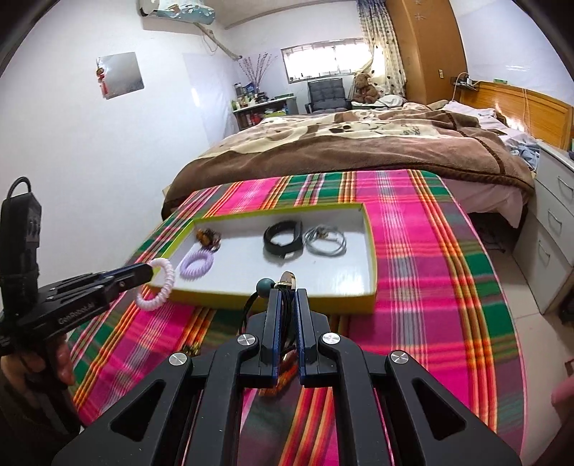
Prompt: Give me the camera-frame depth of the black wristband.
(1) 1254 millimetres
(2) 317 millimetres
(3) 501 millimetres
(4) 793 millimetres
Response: 2

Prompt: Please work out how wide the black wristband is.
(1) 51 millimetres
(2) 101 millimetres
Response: 1

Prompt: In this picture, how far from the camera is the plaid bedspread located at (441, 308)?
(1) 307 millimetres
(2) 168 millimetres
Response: 2

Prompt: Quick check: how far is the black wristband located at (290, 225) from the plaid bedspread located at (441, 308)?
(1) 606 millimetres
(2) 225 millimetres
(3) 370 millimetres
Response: 2

